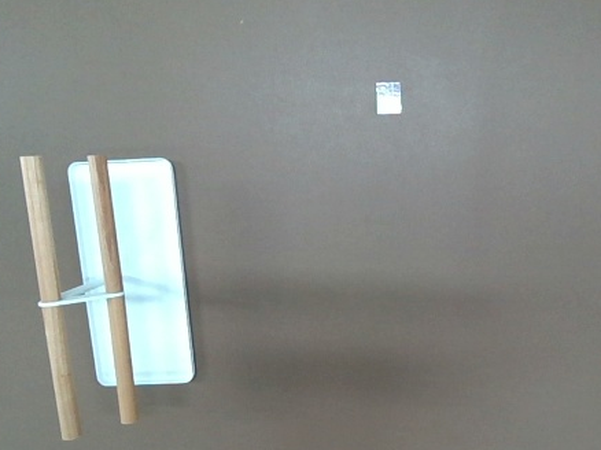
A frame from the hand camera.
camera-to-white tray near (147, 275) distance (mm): 579
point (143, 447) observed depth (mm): 605
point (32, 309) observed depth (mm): 602
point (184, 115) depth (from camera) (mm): 565
